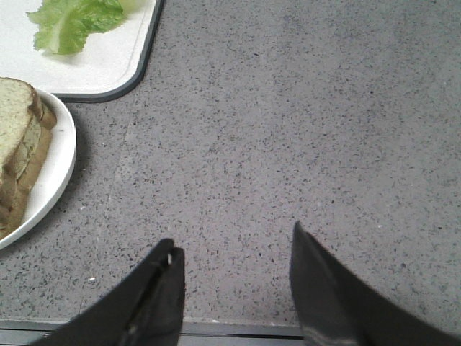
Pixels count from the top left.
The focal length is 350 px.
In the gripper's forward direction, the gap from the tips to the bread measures eight inches.
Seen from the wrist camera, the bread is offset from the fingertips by seven inches to the left.
